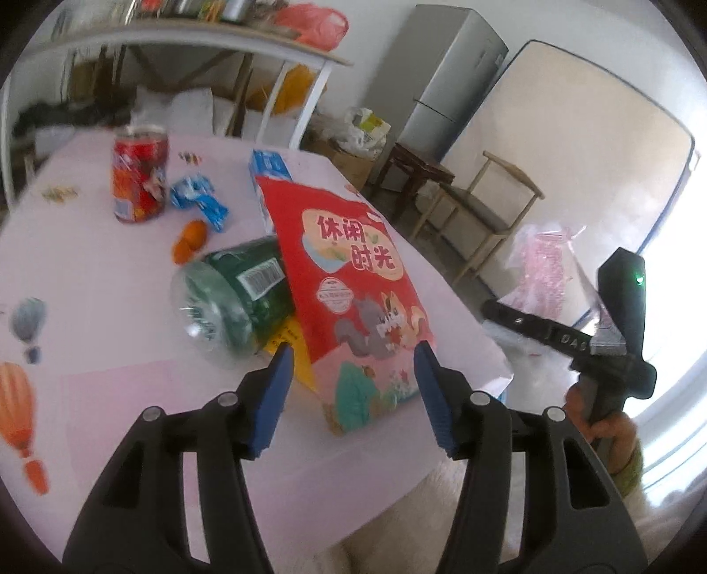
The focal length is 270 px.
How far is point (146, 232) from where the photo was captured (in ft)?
0.678

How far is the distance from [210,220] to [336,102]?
214.3 cm

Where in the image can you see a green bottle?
(234, 296)

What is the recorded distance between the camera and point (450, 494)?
0.174 meters

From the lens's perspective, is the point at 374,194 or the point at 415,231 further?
the point at 374,194

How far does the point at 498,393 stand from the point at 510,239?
4.755ft

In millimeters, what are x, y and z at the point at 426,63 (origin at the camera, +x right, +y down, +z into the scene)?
(490, -1497, 1371)

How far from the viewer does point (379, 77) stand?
5.681ft

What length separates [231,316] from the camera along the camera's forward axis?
12.8cm

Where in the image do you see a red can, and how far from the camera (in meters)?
[140, 177], 0.176 meters

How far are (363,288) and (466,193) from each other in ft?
4.715

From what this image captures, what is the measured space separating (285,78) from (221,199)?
1409 millimetres

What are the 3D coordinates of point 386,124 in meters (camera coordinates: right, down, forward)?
(0.212, -1.051, 1.601)

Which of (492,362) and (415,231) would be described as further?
(415,231)

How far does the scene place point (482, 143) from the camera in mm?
1558

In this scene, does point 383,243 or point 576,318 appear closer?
point 383,243

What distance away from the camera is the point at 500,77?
1362 millimetres

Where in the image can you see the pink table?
[111,389]

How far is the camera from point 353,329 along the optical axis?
6.60 inches

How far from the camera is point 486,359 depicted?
29.1cm

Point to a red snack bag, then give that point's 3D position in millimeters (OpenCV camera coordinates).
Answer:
(349, 283), at (-4, 2, 186)

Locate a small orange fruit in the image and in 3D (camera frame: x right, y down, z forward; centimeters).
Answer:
(190,241), at (-15.0, -3.6, 21.2)
